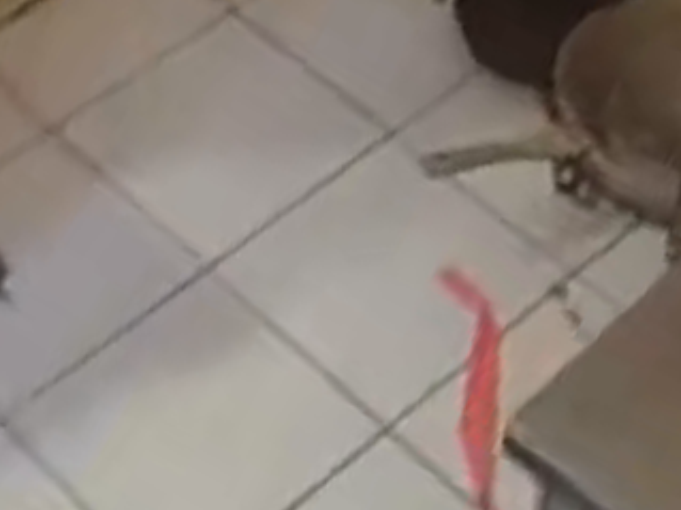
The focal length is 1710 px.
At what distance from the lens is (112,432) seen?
6.266ft

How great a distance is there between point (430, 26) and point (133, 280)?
55.9cm

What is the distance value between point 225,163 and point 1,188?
0.946ft

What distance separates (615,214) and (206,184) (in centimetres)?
51.9

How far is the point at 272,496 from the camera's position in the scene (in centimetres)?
192.5

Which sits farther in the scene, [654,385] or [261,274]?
[261,274]

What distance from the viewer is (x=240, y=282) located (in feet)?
6.555

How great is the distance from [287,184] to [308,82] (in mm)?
157

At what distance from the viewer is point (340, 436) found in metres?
1.965

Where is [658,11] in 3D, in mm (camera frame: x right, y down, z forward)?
(408, -312, 2210)

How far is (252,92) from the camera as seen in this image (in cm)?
225.8

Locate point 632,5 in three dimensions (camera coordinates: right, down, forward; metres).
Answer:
(0.375, -0.321, 2.211)

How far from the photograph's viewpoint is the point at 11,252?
2107mm

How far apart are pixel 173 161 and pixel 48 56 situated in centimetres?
22.3

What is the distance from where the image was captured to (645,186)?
2.031 meters

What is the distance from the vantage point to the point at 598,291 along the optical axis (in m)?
2.064

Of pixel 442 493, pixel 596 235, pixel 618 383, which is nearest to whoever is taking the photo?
pixel 618 383

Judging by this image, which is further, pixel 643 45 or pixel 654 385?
pixel 643 45

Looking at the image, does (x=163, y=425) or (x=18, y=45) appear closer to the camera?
(x=163, y=425)

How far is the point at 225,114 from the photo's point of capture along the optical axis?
7.364 feet

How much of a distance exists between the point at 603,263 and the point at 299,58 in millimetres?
507

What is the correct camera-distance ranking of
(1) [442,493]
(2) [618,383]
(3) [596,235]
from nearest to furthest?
(2) [618,383], (1) [442,493], (3) [596,235]

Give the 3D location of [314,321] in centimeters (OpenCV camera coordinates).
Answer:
(-3.0, 7.7, 200.0)
